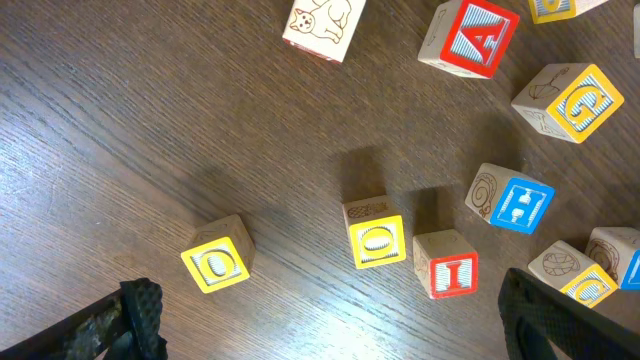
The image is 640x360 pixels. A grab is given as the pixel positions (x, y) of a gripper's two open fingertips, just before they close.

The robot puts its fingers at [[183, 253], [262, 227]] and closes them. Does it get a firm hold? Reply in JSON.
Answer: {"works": true}

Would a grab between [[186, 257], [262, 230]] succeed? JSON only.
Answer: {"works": true}

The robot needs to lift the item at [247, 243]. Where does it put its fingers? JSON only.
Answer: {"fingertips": [[171, 231], [276, 256]]}

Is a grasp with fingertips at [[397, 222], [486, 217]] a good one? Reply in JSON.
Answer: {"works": false, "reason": "slips"}

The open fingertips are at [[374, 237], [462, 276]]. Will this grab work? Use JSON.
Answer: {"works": false, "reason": "blocked"}

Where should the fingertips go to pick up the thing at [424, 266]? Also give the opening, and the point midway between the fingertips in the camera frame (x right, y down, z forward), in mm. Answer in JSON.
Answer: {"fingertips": [[417, 208], [423, 300]], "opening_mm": 73, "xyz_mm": [68, 52, 220]}

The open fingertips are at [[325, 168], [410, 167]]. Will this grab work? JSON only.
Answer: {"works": false, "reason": "misses"}

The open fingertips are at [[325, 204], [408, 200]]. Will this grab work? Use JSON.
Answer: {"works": true}

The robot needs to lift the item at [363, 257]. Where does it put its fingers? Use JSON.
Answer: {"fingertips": [[329, 231], [409, 214]]}

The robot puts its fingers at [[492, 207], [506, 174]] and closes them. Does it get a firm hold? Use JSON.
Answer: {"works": false, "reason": "too_narrow"}

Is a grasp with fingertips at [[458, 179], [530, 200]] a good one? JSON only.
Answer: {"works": true}

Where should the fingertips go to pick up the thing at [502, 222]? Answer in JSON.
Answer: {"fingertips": [[479, 221], [513, 159]]}

